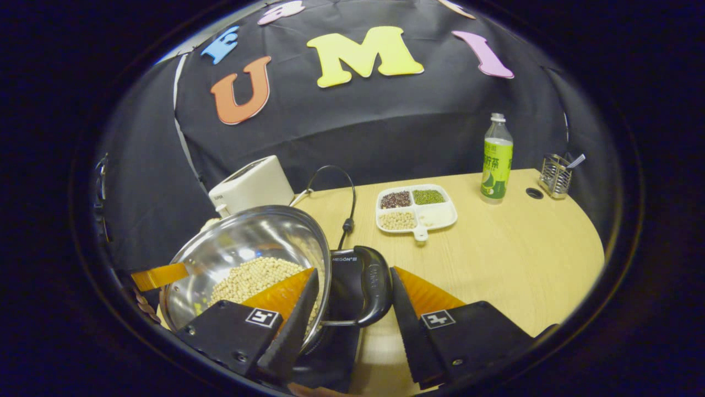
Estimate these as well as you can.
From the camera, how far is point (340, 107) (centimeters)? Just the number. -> 50.6
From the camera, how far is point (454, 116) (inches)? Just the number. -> 17.9
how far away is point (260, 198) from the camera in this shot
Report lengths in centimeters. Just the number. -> 36.9
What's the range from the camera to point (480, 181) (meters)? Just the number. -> 0.394
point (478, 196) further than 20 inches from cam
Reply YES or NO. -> NO
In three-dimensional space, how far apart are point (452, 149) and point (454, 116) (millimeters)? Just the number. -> 137
